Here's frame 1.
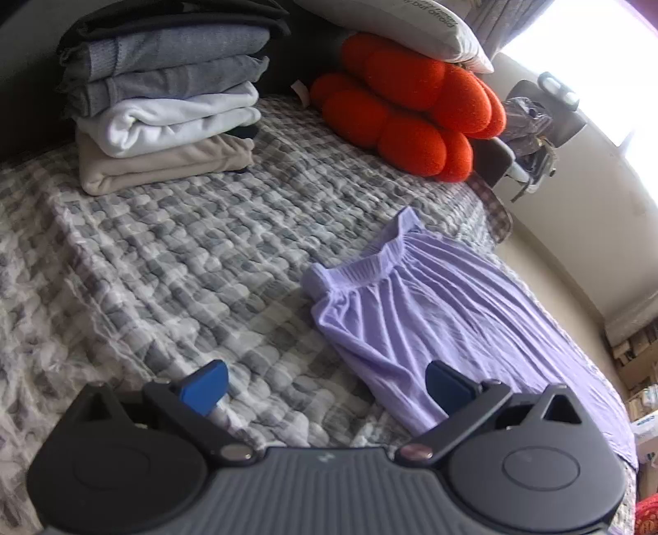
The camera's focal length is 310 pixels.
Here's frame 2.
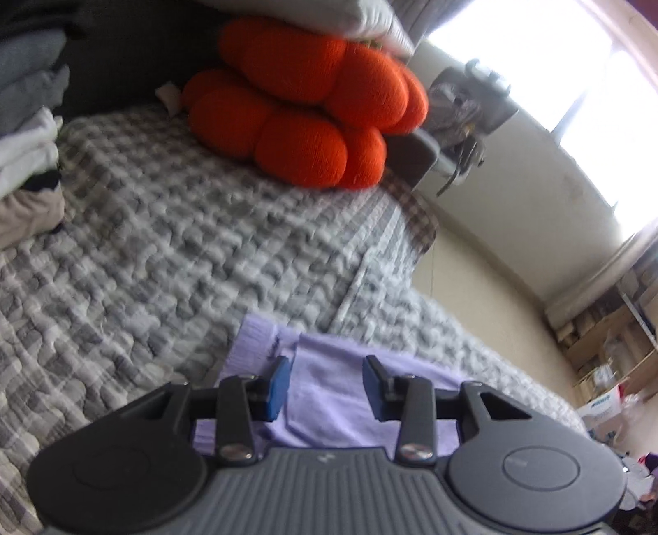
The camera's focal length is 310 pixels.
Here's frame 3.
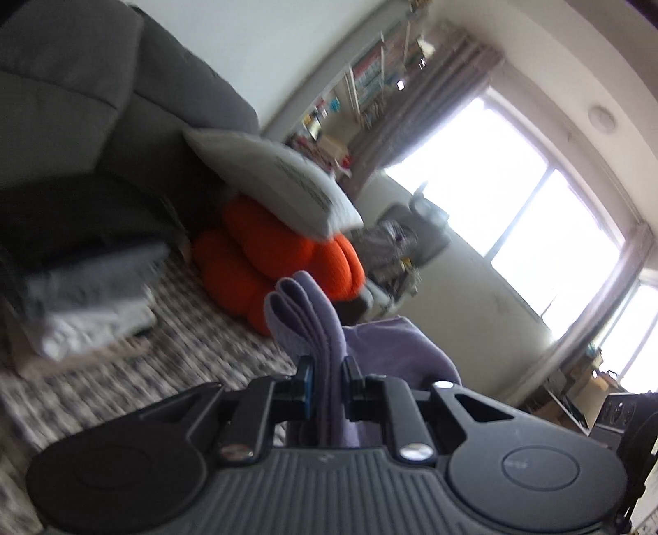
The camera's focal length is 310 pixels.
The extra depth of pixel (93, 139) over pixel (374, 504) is 11.6 inches.
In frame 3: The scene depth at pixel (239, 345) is 21.4 inches.
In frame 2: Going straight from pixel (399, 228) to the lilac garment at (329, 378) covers 17.7 inches.
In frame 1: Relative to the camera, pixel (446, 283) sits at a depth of 11.9 inches.
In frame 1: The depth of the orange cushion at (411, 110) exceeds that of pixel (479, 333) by 7.8 inches.
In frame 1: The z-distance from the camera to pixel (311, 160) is 14.9 inches.
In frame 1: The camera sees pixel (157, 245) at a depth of 8.6 inches.
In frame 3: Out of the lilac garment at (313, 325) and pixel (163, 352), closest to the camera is the lilac garment at (313, 325).
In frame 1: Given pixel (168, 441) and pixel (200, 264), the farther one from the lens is pixel (200, 264).
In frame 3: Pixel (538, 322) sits 87.6 inches from the camera.
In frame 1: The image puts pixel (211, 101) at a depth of 9.5 inches.
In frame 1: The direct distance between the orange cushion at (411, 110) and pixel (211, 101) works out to 14.7 inches.
